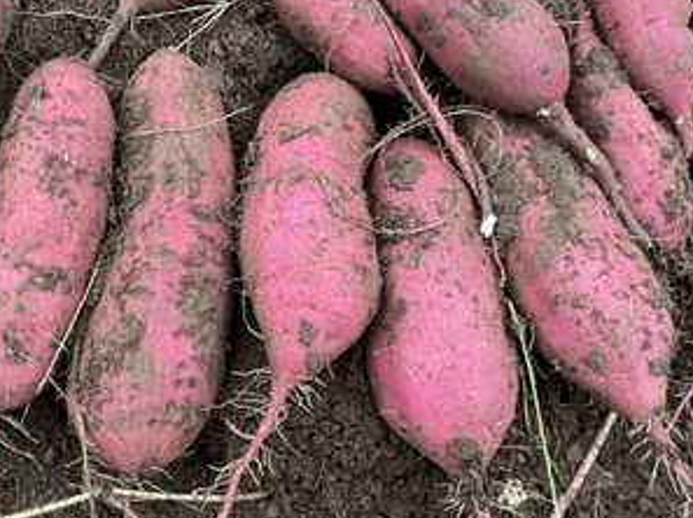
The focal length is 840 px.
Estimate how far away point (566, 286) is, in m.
0.392
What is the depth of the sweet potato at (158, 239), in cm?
38.1
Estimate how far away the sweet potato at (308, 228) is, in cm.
37.9
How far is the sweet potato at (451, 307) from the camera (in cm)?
37.9
